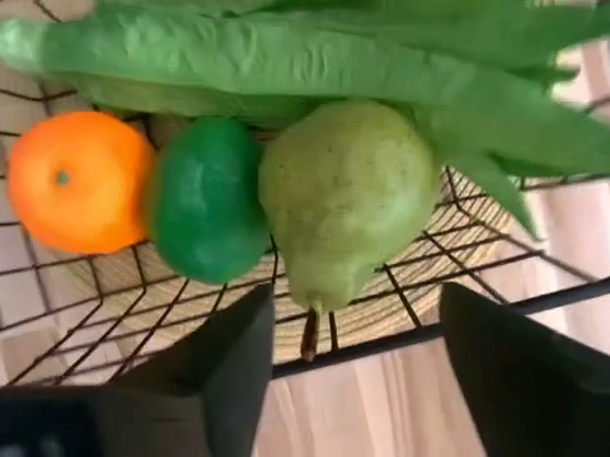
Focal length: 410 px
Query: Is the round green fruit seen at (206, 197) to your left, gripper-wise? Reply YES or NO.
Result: YES
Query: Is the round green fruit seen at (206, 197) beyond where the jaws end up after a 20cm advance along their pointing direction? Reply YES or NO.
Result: NO
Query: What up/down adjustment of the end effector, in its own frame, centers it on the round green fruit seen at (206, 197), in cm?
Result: up 0.6cm
